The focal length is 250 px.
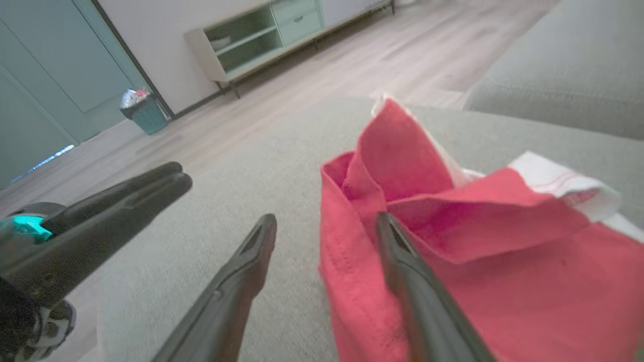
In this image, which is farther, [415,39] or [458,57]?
[415,39]

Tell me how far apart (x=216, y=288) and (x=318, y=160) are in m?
0.276

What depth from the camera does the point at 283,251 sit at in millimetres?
230

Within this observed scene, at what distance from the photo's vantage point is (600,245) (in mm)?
136

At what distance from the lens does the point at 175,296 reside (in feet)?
0.799

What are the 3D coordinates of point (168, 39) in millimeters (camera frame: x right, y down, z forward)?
(-1257, -1323, 1973)

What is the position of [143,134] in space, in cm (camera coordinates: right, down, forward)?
(-168.0, -62.9, 229.1)

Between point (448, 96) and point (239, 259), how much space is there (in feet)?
4.284

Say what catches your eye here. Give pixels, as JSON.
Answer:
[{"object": "cabinet", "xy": [261, 40]}, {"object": "garment", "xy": [478, 261]}]

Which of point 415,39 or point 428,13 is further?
point 428,13

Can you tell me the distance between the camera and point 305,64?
2378 millimetres

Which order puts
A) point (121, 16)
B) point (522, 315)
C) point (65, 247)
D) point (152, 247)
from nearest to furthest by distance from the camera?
point (65, 247) → point (522, 315) → point (152, 247) → point (121, 16)

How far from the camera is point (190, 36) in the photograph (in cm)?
196.5

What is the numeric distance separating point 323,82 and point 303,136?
62.91 inches

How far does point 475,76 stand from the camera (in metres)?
1.201

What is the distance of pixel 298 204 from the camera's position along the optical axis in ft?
0.893

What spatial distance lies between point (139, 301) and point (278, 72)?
2.583 m

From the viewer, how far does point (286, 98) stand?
1.818 meters
